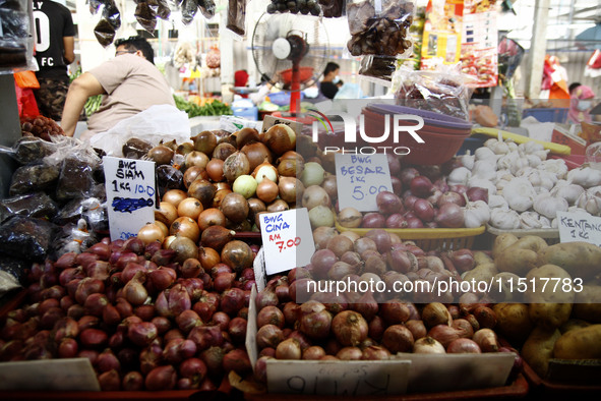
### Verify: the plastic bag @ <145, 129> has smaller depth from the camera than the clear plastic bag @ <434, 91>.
no

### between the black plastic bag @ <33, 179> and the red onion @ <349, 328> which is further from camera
the black plastic bag

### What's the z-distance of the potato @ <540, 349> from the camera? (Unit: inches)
30.1 in

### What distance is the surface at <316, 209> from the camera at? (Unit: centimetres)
85.5 cm

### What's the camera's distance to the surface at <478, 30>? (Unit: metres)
2.123 m

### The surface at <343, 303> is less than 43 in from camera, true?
yes

